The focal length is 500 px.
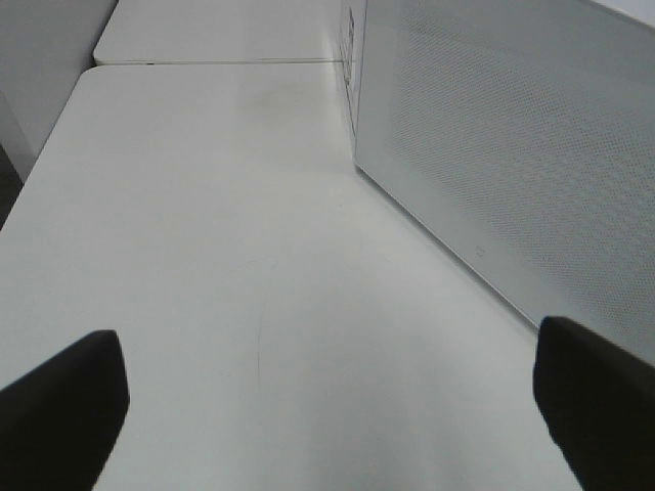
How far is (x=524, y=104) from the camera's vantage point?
13.28 inches

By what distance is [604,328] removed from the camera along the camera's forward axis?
354mm

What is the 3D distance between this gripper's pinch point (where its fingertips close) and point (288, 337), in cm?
29.9

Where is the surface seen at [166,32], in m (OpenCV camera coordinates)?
(-0.238, -0.286, 0.762)

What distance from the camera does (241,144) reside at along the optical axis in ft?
1.915

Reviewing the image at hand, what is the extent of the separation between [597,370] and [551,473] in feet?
0.986

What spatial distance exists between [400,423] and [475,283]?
0.149 metres

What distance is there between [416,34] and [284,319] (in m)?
0.252

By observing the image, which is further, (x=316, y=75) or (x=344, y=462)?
(x=316, y=75)

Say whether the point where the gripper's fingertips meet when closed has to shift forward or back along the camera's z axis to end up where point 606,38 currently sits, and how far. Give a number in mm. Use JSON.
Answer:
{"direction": "forward", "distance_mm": 156}

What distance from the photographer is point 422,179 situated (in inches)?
18.12

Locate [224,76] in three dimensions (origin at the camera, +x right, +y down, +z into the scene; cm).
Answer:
(-13.6, -19.9, 68.4)

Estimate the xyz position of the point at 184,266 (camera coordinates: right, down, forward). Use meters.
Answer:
(-0.128, 0.039, 0.461)

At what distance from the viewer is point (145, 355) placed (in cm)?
39.9

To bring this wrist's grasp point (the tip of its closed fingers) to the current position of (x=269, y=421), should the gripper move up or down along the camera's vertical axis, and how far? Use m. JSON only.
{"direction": "down", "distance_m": 0.111}

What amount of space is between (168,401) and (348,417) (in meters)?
0.133

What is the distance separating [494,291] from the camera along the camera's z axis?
1.465ft

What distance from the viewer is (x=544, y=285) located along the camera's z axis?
387 millimetres

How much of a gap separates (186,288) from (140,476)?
0.152 meters

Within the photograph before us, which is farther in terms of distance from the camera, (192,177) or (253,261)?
(192,177)

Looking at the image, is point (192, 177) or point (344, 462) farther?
point (192, 177)

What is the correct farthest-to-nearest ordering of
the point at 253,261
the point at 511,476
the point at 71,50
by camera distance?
the point at 71,50 → the point at 253,261 → the point at 511,476

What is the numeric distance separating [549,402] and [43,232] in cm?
49.2

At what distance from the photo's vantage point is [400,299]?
439 millimetres

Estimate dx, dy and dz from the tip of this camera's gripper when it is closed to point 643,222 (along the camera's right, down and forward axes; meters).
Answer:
(0.187, -0.032, 0.179)

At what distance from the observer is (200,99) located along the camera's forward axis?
2.113 feet

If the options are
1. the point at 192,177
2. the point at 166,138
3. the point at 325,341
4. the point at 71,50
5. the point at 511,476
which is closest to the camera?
the point at 511,476
